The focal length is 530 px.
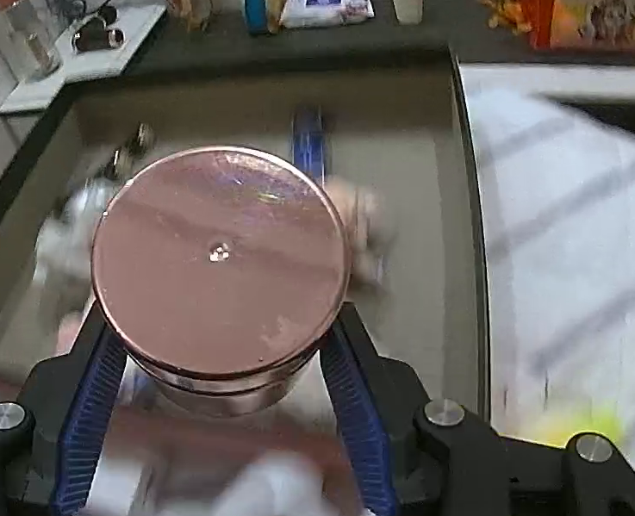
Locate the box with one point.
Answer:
(468,245)

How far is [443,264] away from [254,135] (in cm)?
16.2

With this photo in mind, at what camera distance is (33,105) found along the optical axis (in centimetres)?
97.1

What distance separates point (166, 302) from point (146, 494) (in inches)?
6.89

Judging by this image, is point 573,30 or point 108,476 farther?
point 573,30

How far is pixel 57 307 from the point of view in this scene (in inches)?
11.38

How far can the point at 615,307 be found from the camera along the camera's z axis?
24.0 centimetres

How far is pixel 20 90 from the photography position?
1.011m

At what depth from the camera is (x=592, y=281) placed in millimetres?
251

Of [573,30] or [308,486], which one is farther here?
[573,30]

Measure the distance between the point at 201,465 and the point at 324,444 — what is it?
0.243ft

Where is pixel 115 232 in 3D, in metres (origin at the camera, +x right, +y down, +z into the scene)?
(-0.036, -0.004, 0.090)

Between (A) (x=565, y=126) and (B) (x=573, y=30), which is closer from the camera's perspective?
(A) (x=565, y=126)

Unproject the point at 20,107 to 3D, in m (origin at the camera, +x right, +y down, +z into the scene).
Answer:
(-0.635, -0.316, 0.981)

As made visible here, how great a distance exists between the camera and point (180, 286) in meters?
0.084

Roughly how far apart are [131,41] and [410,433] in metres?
1.174

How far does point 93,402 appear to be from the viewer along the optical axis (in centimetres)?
8.5

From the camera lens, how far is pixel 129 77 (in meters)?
0.341

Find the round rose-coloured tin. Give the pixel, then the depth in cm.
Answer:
(221, 259), 8.7 cm
